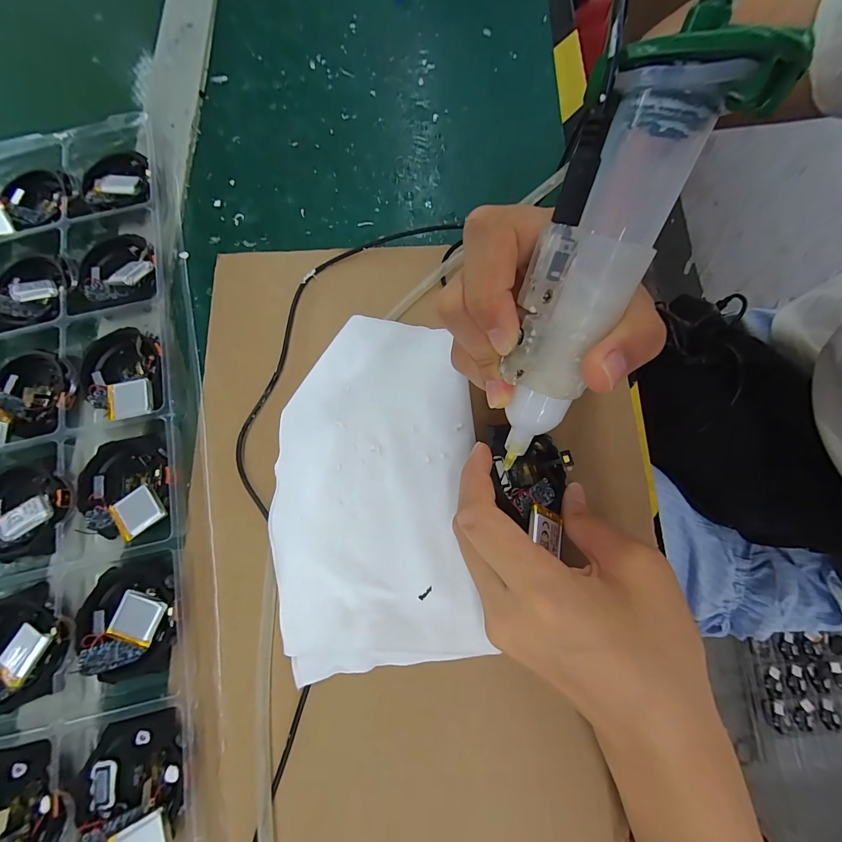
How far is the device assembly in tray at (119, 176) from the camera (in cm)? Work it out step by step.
Edge pixels: (81, 184), (149, 184)
True size ≈ 4.6 cm
Size in the image = 149 - 81 = 68 px
Focal length ≈ 360 px
Distance = focal length × true size / size in the image = 360 × 4.6 / 68 = 24.4 cm
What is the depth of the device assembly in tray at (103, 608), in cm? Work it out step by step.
Edge pixels: (127, 561), (127, 679)
True size ≈ 5.9 cm
Size in the image = 679 - 561 = 118 px
Distance = focal length × true size / size in the image = 360 × 5.9 / 118 = 18.0 cm
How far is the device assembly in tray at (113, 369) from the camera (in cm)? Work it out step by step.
Edge pixels: (120, 328), (120, 419)
True size ≈ 5.4 cm
Size in the image = 419 - 328 = 91 px
Distance = focal length × true size / size in the image = 360 × 5.4 / 91 = 21.4 cm
